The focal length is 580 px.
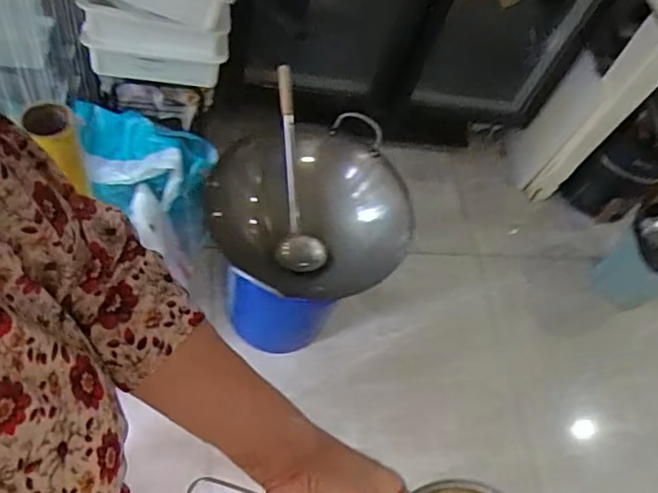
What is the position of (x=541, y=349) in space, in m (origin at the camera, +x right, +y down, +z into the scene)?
(0.615, 0.299, 1.664)

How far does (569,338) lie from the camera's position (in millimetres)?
1695

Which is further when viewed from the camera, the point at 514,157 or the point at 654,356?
the point at 514,157

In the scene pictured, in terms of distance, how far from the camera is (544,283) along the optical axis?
69.94 inches

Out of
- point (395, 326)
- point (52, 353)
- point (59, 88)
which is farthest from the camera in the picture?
point (395, 326)

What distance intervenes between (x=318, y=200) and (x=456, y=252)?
27.88 inches

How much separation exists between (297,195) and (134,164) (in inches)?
13.72

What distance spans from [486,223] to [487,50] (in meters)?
0.56

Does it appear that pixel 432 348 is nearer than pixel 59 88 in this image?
No

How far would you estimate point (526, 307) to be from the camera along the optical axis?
5.679 feet

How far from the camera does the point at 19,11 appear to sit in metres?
1.02

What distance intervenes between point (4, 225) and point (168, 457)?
3.219ft

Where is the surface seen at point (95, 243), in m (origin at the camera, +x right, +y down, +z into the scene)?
(-0.155, -0.002, 0.382)

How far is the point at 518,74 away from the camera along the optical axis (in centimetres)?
198.0

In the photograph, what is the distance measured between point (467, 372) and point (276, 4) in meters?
1.05

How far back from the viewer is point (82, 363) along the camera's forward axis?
0.35 m

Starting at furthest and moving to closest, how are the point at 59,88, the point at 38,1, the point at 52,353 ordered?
1. the point at 59,88
2. the point at 38,1
3. the point at 52,353

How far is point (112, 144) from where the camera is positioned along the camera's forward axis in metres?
1.24

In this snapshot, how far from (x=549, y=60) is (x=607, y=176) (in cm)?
40.2

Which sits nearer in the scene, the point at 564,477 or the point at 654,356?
the point at 564,477

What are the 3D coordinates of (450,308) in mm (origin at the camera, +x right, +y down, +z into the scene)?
(348, 177, 1655)

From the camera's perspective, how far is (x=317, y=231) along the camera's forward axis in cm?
118.1

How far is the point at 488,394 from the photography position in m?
1.52
